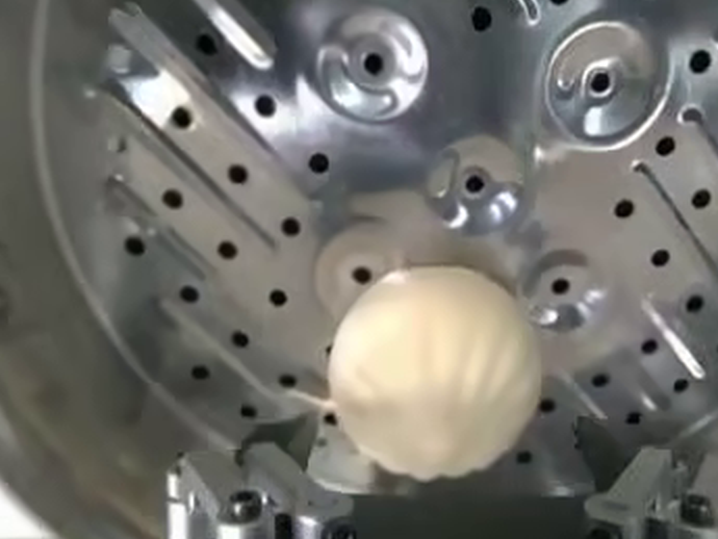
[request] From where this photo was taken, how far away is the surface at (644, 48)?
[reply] I'd estimate 207mm.
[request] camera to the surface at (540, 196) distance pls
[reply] Depth: 229mm.
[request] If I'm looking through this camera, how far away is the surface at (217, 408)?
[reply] Depth: 274mm.
